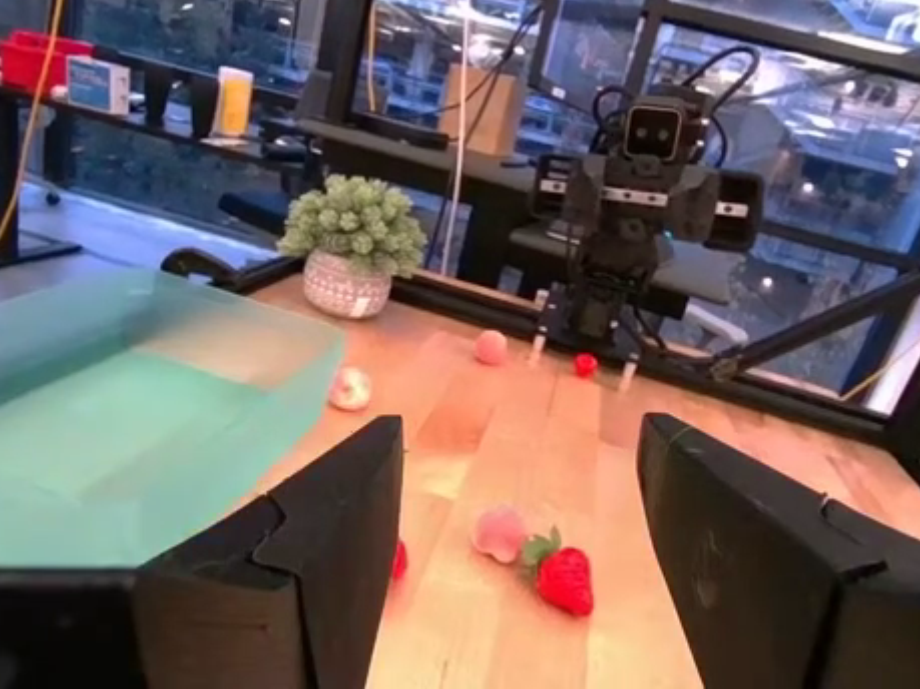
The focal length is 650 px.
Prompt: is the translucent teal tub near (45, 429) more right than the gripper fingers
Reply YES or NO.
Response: NO

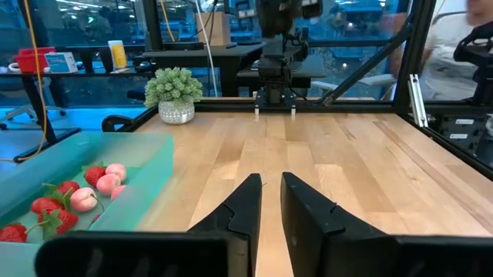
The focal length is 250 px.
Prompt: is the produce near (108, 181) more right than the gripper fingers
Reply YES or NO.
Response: NO

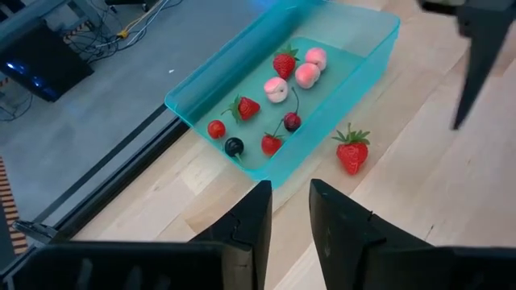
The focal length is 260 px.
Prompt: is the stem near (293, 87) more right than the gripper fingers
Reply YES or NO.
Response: YES

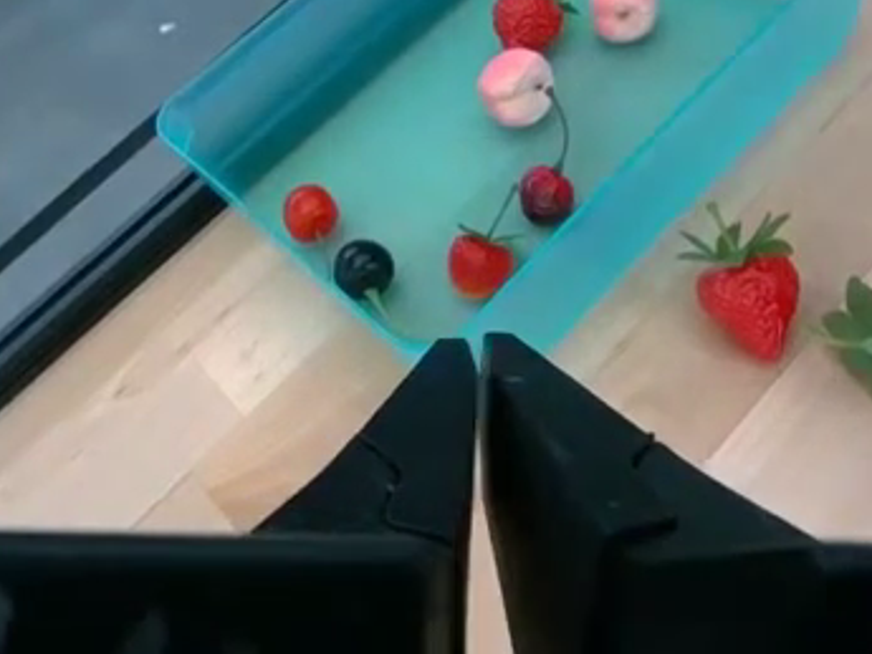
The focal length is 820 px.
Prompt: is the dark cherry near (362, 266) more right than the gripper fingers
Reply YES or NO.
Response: NO

